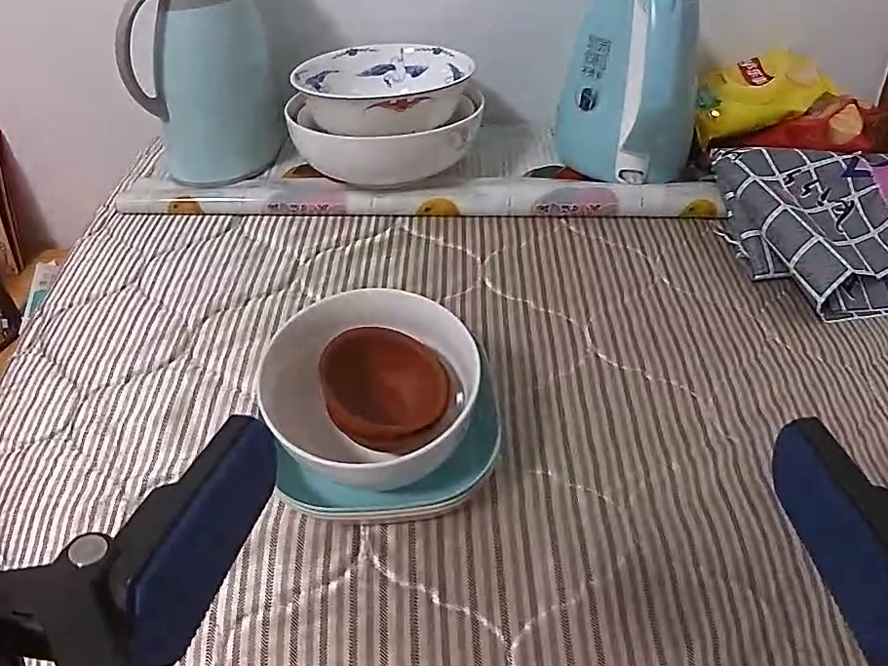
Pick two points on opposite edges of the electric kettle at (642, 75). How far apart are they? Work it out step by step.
True size ~ 12.6 cm
Edges: (569, 64), (695, 83)
Apparent size = sqrt((695 - 569)**2 + (83 - 64)**2) = 127 px
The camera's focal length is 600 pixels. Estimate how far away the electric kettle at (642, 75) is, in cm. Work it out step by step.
Distance = focal length * true size / apparent size = 600 * 12.6 / 127 = 59.5 cm
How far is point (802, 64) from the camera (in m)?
0.614
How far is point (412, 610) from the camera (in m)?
0.272
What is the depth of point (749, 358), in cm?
43.6
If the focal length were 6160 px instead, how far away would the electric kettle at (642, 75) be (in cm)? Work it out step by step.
Distance = focal length * true size / apparent size = 6160 * 12.6 / 127 = 611.1 cm
